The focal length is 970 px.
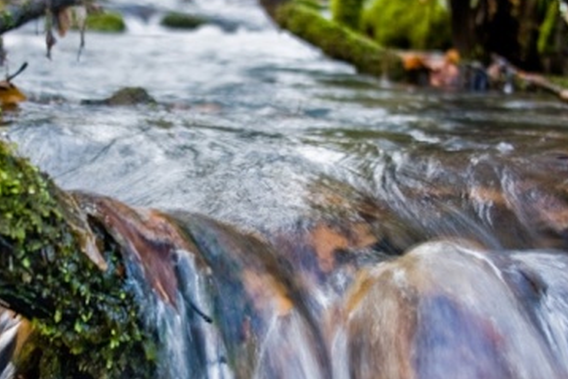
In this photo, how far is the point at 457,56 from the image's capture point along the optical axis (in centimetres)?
785

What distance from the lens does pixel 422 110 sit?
20.5 feet

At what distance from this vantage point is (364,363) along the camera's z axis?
282 centimetres

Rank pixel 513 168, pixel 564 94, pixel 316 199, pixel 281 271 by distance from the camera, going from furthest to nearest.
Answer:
pixel 564 94, pixel 513 168, pixel 316 199, pixel 281 271

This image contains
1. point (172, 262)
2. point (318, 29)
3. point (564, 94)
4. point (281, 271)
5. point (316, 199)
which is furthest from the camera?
point (318, 29)

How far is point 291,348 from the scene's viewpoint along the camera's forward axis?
2.82 meters

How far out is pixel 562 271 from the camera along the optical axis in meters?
3.43

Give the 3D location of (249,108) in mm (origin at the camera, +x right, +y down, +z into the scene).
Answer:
(-213, -502, 6058)

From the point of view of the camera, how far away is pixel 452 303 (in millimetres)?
2925

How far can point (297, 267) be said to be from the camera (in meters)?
3.17

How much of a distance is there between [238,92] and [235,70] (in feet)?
4.75

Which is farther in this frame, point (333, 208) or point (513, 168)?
point (513, 168)

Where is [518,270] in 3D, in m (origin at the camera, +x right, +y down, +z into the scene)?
(0.78, 0.27, 3.30)

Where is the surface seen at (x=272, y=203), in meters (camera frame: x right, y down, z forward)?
(-0.04, 0.05, 3.60)

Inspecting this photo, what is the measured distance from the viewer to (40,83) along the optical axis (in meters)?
6.41

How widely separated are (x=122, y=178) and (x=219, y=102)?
2.25m

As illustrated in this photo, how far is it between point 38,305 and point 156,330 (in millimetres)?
391

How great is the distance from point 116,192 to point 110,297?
1.66 meters

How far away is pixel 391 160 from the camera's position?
4.52 metres

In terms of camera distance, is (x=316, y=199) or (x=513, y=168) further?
(x=513, y=168)

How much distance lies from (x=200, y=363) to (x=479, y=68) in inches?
211

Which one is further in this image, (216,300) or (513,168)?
(513,168)

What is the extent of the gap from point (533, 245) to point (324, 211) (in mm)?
814
